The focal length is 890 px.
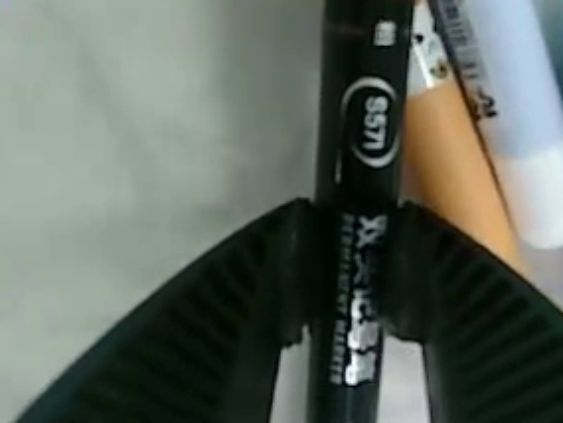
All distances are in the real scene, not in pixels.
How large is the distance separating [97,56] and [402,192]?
46 millimetres

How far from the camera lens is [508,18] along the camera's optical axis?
113 mm

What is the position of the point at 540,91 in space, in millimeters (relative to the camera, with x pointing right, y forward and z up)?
(34, 114, 16)

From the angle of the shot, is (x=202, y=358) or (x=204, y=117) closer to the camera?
(x=202, y=358)

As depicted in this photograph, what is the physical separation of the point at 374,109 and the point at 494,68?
0.017 metres

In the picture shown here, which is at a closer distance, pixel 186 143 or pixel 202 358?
pixel 202 358

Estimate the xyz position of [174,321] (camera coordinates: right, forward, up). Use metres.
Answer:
(-0.012, 0.105, -0.012)

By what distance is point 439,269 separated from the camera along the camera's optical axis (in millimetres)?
111

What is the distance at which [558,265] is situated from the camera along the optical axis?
0.126 metres

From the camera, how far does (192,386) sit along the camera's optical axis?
96 mm

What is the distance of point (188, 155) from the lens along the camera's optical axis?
0.128 meters

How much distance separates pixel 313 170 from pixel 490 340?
0.131 ft

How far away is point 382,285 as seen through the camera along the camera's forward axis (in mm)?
122

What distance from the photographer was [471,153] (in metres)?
0.119

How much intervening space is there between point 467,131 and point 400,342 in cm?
3.4

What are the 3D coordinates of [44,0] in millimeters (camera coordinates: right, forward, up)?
(-32, 125, 29)

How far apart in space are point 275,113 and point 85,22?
2.8 cm

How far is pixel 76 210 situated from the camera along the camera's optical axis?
12.9 cm

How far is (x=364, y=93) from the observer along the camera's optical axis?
11.2 cm

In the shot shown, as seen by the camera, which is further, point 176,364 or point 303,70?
point 303,70

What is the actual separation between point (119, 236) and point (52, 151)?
0.015 metres
